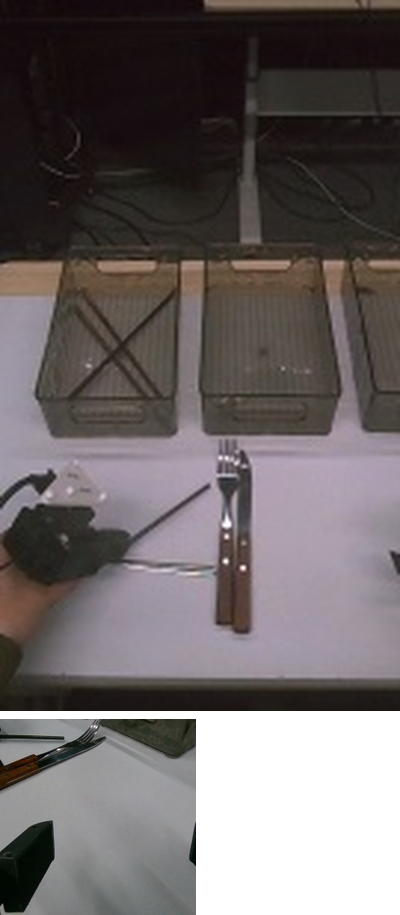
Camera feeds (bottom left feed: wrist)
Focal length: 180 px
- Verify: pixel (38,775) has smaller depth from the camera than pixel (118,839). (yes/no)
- No
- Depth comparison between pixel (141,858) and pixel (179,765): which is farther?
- Pixel (179,765)
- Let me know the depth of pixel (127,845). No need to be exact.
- ~0.14 meters
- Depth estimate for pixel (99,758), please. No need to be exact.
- ~0.23 meters
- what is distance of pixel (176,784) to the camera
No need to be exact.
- ~0.18 meters
